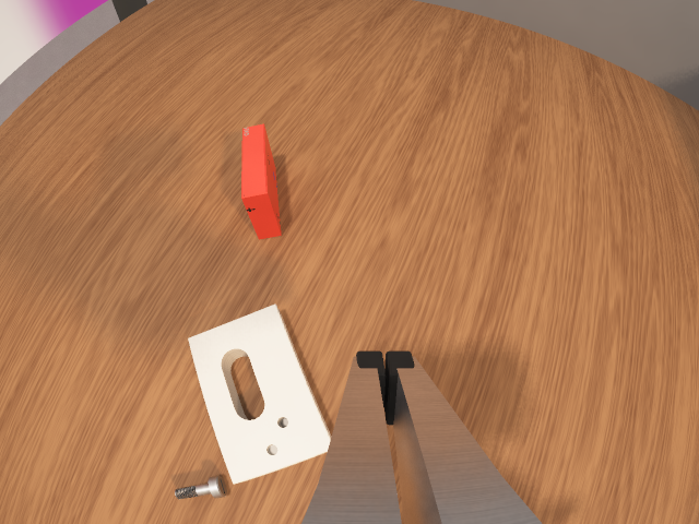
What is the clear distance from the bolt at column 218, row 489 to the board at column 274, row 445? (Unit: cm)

0.8

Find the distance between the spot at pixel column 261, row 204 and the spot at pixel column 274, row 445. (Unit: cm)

12.4

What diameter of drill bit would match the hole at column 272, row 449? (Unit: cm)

0.5

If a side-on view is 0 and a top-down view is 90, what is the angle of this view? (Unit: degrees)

61

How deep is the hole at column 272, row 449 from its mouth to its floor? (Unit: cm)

0.4

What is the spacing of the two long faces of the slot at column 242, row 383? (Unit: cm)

1.5

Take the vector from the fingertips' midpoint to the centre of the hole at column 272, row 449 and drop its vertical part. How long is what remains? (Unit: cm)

5.3

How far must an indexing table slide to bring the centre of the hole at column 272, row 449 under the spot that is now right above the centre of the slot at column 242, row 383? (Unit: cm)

3.5

